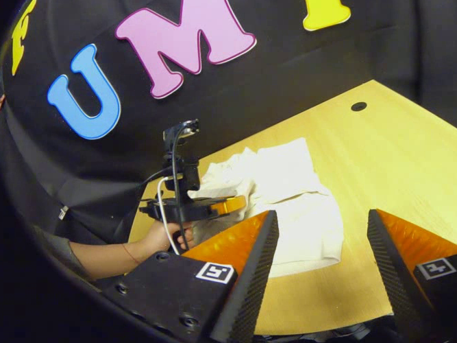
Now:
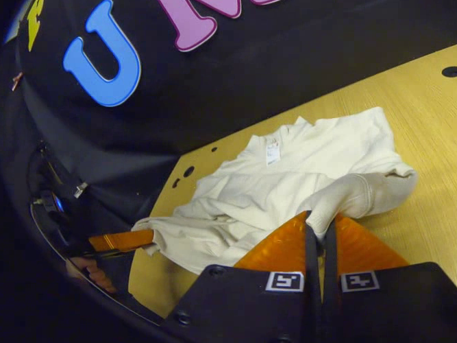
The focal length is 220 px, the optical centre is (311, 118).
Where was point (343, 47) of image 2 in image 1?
[276, 93]
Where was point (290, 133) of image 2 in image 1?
[240, 160]
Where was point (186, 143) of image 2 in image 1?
[151, 171]
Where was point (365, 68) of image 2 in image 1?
[293, 108]
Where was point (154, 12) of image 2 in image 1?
[133, 63]
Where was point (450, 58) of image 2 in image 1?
[359, 95]
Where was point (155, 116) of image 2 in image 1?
[129, 149]
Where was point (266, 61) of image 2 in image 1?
[219, 105]
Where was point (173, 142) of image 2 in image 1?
[140, 171]
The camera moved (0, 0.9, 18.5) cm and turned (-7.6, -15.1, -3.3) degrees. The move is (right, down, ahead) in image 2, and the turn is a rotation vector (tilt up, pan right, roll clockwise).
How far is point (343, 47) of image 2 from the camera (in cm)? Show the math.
Same point in image 1: (276, 93)
Lens distortion: too large to triangulate
Depth by eye ≈ 51.3 cm
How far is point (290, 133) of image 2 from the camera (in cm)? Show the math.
Same point in image 1: (240, 160)
Lens distortion: too large to triangulate
Depth by eye ≈ 51.5 cm
